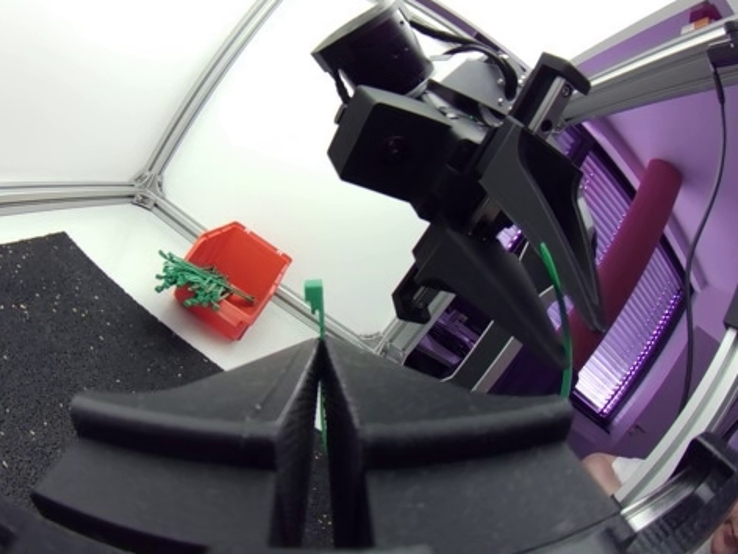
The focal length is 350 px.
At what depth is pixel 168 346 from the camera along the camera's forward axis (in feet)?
1.305

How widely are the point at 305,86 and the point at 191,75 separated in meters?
0.274

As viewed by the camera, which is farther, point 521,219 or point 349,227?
point 349,227

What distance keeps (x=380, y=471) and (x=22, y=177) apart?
2.176 ft

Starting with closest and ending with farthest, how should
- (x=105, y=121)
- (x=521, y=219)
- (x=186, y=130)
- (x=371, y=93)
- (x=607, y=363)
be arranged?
(x=521, y=219) < (x=371, y=93) < (x=105, y=121) < (x=186, y=130) < (x=607, y=363)

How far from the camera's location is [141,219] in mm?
660

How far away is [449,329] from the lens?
1.874 metres

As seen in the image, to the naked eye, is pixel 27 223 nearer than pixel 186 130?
Yes

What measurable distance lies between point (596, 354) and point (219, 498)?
141.25 inches

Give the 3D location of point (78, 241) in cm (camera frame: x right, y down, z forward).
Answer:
(-46.2, -4.9, 42.8)

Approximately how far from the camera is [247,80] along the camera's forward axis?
705mm

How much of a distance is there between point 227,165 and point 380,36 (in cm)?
68.4

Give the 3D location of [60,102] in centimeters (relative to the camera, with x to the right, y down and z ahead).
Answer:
(-47.5, -26.9, 34.5)

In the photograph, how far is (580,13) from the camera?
39.6 cm

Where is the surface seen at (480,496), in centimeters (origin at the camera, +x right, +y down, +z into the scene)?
(1.3, 2.5, 3.4)

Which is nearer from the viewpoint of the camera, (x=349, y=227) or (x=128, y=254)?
(x=128, y=254)

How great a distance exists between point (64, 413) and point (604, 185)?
130.86 inches

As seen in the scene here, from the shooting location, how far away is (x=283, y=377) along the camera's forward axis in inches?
2.64

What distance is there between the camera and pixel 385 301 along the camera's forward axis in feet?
2.764

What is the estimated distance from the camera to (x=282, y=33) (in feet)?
2.234

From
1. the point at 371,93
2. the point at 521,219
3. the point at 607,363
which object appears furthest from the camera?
the point at 607,363

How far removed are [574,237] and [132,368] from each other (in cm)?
41.2

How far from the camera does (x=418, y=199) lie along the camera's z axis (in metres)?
0.175
